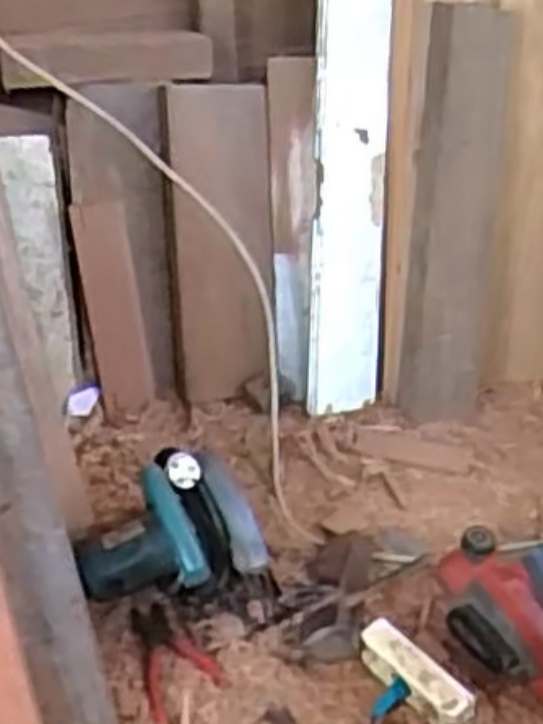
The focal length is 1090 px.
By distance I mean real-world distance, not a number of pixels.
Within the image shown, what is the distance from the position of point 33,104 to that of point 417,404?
705mm

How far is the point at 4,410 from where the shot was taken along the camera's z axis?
1086mm

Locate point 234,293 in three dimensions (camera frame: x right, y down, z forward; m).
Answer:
(-0.054, -0.102, 1.622)

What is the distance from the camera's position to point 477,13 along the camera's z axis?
143.7cm

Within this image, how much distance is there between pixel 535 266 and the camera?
1.665 metres

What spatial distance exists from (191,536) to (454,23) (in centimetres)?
76.3

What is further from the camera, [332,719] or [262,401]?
[262,401]

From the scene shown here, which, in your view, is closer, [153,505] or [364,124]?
[153,505]

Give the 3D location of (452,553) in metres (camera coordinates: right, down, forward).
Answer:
(0.232, 0.244, 1.392)

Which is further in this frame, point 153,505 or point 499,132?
point 499,132

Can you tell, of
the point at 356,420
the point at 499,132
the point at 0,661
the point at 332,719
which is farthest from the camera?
the point at 356,420

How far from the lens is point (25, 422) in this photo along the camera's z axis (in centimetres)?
110.2

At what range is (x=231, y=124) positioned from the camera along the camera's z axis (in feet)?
5.247

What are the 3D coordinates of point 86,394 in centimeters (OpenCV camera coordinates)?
(-28.0, 4.9, 167.0)

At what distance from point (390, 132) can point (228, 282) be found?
0.331 metres

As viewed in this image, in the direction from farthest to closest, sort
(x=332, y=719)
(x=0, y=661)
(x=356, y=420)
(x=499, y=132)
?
(x=356, y=420) > (x=499, y=132) > (x=332, y=719) > (x=0, y=661)

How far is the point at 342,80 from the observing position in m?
1.595

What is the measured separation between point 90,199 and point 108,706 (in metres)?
0.730

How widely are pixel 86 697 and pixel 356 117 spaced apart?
88.3 cm

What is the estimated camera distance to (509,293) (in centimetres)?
169.4

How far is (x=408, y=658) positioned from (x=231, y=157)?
2.518 feet

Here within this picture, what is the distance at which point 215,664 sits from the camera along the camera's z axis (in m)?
1.309

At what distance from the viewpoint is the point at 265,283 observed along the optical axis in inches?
67.22
